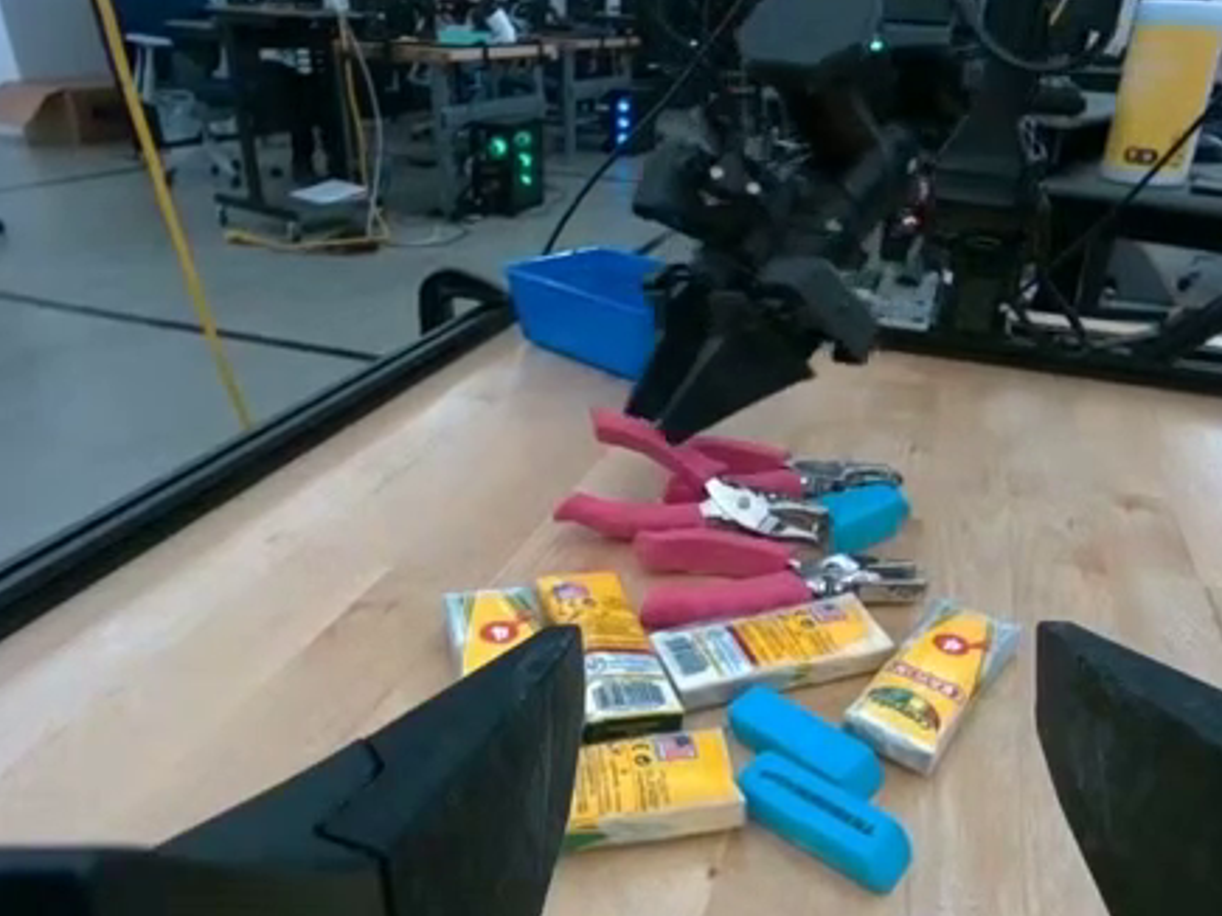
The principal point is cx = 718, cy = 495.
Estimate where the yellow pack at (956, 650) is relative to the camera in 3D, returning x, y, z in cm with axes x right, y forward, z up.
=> (9.4, 35.8, -6.1)
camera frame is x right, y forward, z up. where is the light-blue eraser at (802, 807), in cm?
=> (2.6, 28.5, -9.8)
